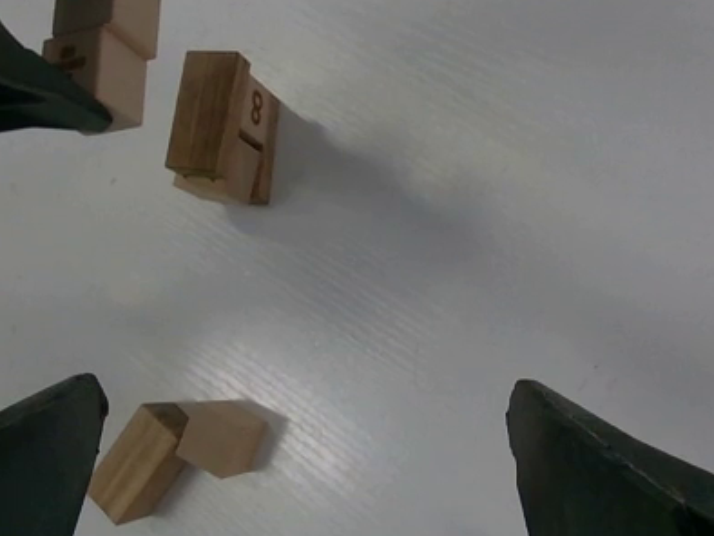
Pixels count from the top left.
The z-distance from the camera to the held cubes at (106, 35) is 27.4 centimetres.
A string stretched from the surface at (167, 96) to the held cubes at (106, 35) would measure 14.9 centimetres.
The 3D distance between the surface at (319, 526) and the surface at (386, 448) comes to 5.4 centimetres.
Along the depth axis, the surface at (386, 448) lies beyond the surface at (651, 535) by 26.8 centimetres.
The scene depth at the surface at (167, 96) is 42.2 centimetres.
